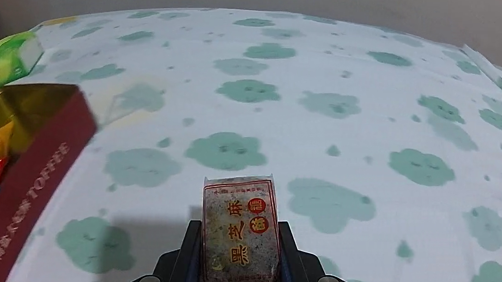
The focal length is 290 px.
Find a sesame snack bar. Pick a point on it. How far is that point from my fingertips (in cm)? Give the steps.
Where the fingertips would meet: at (239, 233), depth ≈ 12.9 cm
Sesame snack bar: at (240, 241), depth ≈ 10.1 cm
Forward = object depth - fingertip depth = 10.1 - 12.9 = -2.8 cm
Right of the fingertips ≈ 0.0 cm
Down from the fingertips ≈ -0.5 cm
Total distance = √(forward² + right² + down²) = √((-2.8)² + 0.0² + (-0.5)²) = 2.8 cm
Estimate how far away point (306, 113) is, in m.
0.25
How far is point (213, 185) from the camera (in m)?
0.12
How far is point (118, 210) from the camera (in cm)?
17.4
